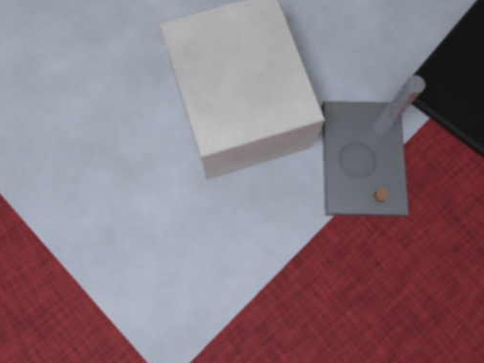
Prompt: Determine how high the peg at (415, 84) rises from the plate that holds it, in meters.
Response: 0.059

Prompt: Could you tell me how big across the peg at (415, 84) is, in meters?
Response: 0.009

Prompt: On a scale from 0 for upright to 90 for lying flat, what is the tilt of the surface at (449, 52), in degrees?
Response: 90

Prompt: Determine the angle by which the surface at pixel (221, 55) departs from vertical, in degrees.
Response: 90

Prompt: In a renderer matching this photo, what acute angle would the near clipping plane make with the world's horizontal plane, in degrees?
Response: 14

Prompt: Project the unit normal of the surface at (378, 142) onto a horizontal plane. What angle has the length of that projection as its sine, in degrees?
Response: 0

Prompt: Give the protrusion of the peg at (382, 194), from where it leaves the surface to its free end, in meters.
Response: 0.007

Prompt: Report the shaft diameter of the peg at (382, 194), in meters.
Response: 0.007

